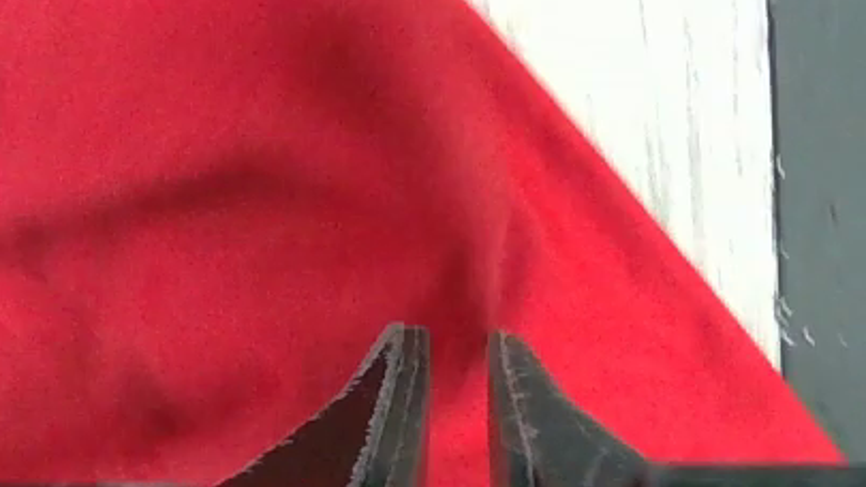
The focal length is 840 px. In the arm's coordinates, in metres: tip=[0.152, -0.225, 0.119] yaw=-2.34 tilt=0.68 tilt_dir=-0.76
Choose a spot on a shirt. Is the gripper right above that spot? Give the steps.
Shirt: pixel (110, 156)
Where the gripper would land: (459, 240)
Error right in the image ≈ -0.095 m
Error up in the image ≈ 0.025 m
Image right, in the arm's axes = (cos(yaw), sin(yaw)) = (cos(-2.34), sin(-2.34)) = (-0.696, -0.718)
Image up, in the arm's axes = (-sin(yaw), cos(yaw)) = (0.718, -0.696)
Move = error right × image right + error up × image up = -0.095 × (-0.696, -0.718) + 0.025 × (0.718, -0.696) = (0.084, 0.051) m
New position = tip + move = (0.152, -0.225) + (0.084, 0.051) = (0.236, -0.174) m
Length of the move = √(0.084² + 0.051²) = 0.098 m
Lined up (within 0.02 m)? 0.098 ≥ 0.02, so no
